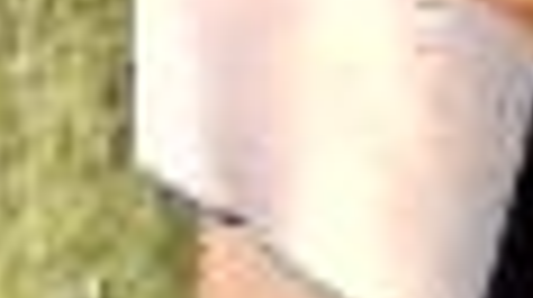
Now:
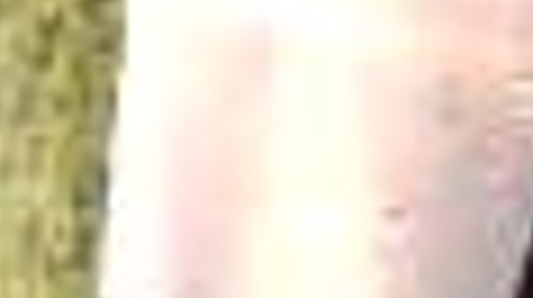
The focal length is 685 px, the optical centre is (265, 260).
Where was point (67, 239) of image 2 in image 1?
[103, 139]
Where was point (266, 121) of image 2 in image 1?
out of view
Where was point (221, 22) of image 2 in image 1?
out of view
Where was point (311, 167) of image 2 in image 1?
out of view
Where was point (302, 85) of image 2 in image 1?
out of view
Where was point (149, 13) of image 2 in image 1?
out of view
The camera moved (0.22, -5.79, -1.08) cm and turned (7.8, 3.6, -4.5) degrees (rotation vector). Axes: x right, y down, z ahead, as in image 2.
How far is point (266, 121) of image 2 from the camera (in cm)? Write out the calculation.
In image 1: out of view, so can't triangulate
Depth ≈ 43.7 cm
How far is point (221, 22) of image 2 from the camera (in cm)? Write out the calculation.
In image 1: out of view, so can't triangulate
Depth ≈ 45.5 cm
